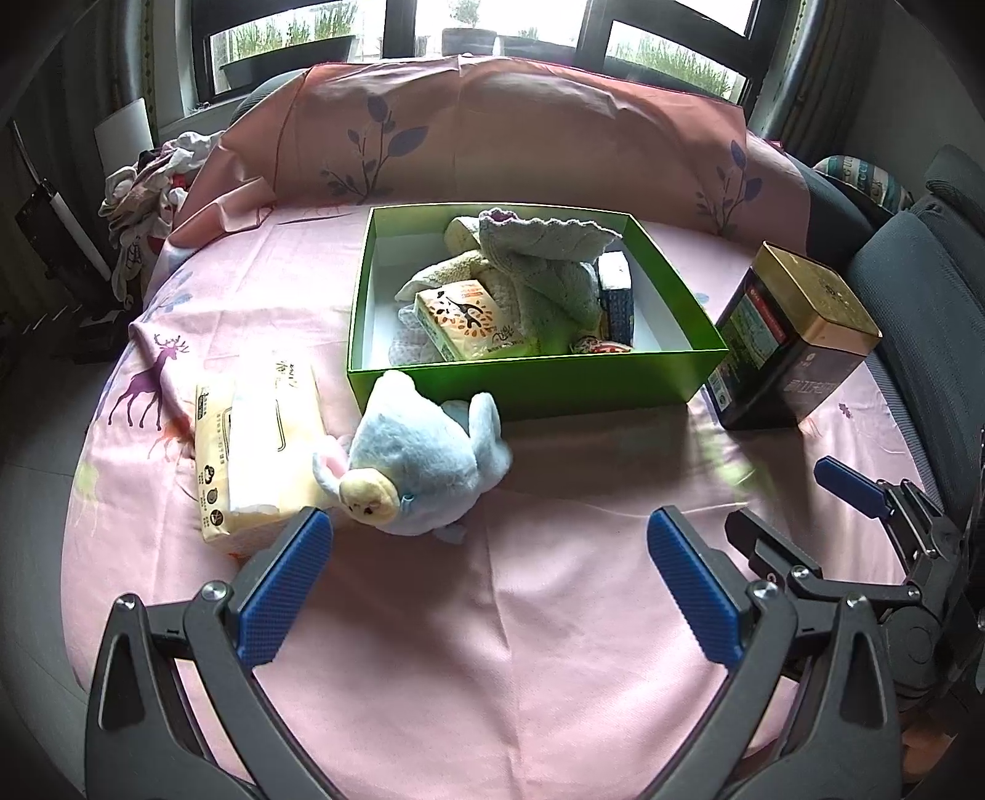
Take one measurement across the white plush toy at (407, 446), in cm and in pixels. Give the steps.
Real size ≈ 6.3 cm
Endpoints: (365, 414), (477, 499)
Apparent size = sqrt((477 - 365)^2 + (499 - 414)^2) = 141 px
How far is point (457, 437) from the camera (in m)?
0.169
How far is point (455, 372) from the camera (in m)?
0.214
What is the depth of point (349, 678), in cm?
15.8
